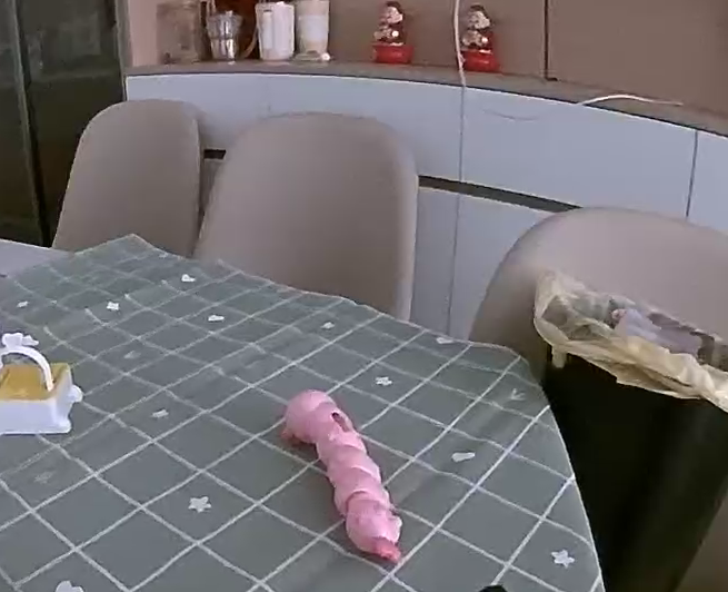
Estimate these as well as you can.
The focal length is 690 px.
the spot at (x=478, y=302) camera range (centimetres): 131
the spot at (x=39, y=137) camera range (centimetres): 177
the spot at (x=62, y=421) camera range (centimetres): 44
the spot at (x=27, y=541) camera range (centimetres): 33
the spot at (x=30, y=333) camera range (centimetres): 59
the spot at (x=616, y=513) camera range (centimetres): 52
